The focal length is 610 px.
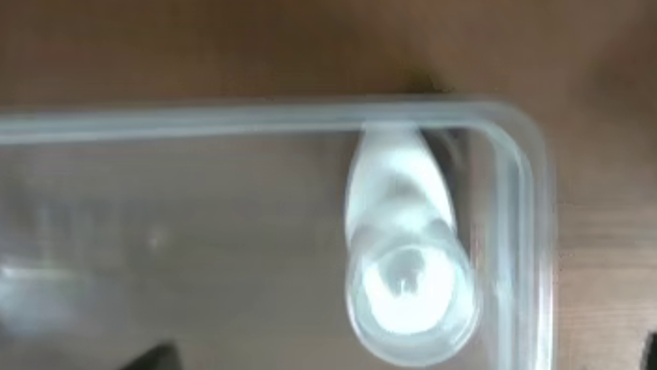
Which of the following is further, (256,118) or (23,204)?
(23,204)

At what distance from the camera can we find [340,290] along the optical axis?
0.292 meters

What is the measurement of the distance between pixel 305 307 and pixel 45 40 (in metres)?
0.170

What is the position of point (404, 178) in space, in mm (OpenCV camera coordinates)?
(22, -2, 169)

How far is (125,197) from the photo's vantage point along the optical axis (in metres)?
0.295

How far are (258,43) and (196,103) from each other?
0.129 feet

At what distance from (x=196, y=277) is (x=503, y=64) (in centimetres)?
17.4

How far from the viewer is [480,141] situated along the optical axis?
10.45 inches

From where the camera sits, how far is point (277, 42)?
26.8cm

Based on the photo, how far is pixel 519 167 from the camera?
0.265 m

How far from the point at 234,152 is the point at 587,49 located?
163mm

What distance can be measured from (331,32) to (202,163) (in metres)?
0.084

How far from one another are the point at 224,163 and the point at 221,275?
0.055m

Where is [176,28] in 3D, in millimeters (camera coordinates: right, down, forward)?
(-67, -69, 273)

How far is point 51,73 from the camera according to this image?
11.25 inches

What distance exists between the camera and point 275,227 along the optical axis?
28.8 centimetres

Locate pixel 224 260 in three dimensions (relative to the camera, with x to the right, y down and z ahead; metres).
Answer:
(-0.048, 0.036, 0.296)

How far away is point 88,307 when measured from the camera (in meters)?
0.312

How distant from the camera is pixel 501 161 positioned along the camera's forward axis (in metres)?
0.266

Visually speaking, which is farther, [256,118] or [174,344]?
[174,344]
